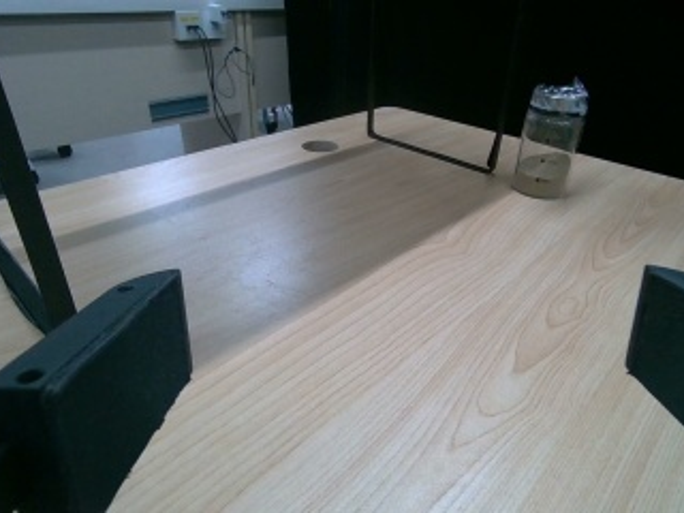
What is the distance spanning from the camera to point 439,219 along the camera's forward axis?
1.667 feet

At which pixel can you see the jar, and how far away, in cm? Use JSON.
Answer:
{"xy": [548, 140], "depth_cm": 53.8}

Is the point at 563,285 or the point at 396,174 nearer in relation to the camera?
the point at 563,285

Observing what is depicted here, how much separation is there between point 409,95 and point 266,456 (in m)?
1.254

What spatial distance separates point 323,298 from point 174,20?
149.3 cm

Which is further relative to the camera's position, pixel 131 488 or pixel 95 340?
pixel 131 488

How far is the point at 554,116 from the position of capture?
0.526 meters

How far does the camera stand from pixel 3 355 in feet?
1.046

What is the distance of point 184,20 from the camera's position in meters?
1.535

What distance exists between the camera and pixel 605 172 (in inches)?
25.73

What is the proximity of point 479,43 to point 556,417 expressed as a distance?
106.9 centimetres

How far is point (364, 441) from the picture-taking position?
10.40 inches

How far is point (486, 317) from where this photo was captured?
14.30 inches

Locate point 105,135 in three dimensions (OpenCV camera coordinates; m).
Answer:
(-0.778, -0.399, 1.560)

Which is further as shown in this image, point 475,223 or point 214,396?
point 475,223

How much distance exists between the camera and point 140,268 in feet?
1.355

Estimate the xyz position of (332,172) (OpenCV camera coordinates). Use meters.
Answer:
(-0.012, -0.112, 0.621)

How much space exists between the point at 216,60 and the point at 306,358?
1.612 meters
